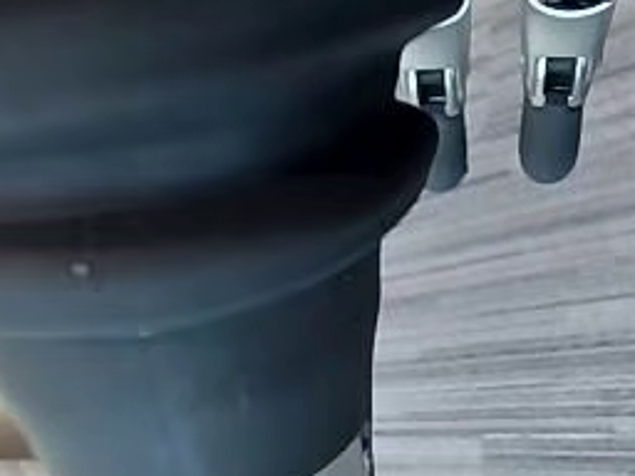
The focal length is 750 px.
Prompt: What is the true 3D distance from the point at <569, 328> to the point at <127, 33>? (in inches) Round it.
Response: 28 inches

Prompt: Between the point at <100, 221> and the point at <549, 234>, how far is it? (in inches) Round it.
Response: 29 inches

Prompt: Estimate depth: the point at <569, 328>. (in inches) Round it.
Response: 28 inches

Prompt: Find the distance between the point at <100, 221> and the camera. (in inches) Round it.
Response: 2 inches

